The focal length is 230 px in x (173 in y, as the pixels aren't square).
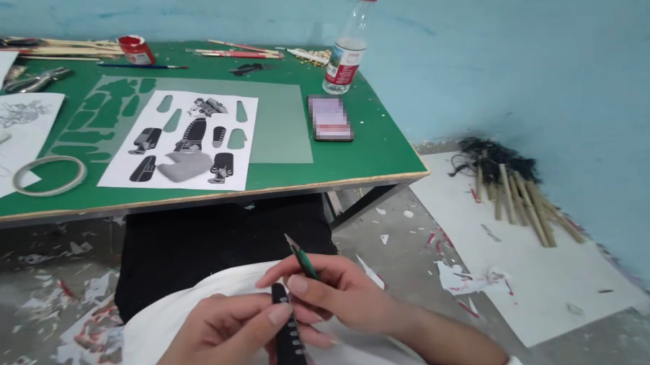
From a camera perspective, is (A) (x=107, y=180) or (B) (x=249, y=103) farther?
(B) (x=249, y=103)

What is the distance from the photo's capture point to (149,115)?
0.39 meters

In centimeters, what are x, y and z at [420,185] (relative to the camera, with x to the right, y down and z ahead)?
(53.4, 1.9, 135.6)

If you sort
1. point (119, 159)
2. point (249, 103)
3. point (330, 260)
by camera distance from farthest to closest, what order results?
point (249, 103) > point (119, 159) > point (330, 260)

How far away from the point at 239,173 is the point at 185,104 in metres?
0.24

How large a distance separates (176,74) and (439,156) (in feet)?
4.93

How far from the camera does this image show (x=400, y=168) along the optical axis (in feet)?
1.42

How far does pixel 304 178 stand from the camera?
377 millimetres

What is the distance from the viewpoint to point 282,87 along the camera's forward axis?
1.676 ft

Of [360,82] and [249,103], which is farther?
[360,82]

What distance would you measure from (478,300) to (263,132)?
1.30 meters

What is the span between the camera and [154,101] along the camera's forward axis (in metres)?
0.41

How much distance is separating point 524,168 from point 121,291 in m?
1.92

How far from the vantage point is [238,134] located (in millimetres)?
402

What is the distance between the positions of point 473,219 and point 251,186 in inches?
53.45

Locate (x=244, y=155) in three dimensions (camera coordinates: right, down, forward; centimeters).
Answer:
(-13.9, -6.2, 37.7)

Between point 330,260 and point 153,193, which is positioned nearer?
point 330,260

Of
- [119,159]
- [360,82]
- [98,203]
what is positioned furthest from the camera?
[360,82]

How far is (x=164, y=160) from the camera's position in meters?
0.34

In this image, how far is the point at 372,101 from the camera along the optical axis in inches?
21.29

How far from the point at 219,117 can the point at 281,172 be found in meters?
0.20

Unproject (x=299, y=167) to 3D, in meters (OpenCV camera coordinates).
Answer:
(-0.045, -0.034, 0.389)

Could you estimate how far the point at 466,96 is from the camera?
1289 millimetres
